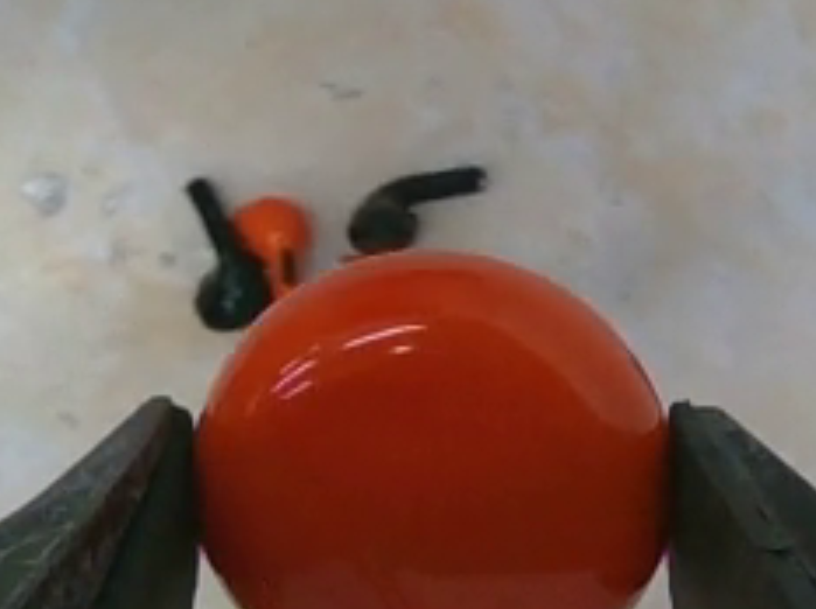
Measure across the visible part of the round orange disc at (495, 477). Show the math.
True size ≈ 4.5 cm
Opposite edges: (201, 477), (663, 477)
Size in pixels = 663 − 201 = 462 px
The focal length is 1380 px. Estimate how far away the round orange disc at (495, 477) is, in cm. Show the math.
Depth = focal length × true size ÷ size in pixels = 1380 × 4.5 ÷ 462 = 13.4 cm
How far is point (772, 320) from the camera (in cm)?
30.7
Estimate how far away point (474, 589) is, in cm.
13.4
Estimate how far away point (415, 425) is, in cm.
12.9
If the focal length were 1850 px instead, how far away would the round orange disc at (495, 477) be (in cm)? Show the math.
Depth = focal length × true size ÷ size in pixels = 1850 × 4.5 ÷ 462 = 18.0 cm
